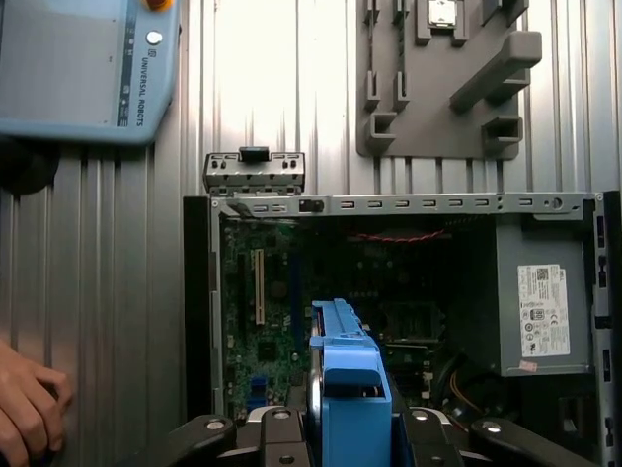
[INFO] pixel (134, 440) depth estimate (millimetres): 459
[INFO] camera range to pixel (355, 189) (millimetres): 486
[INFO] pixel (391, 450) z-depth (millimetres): 110
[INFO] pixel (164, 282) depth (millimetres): 469
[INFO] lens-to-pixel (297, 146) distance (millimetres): 485
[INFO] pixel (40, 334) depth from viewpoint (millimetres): 460
